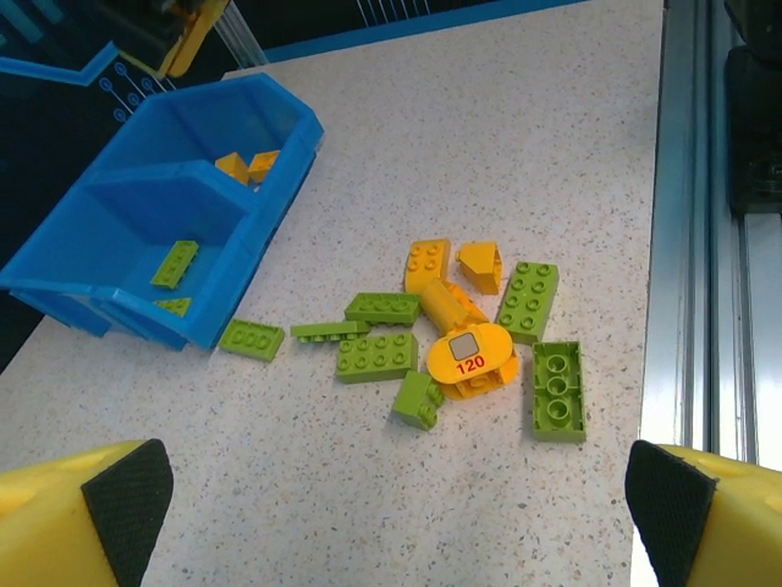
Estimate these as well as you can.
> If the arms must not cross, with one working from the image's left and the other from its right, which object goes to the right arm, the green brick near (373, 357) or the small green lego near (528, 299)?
the small green lego
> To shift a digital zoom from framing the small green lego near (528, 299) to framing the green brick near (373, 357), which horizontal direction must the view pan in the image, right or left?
left
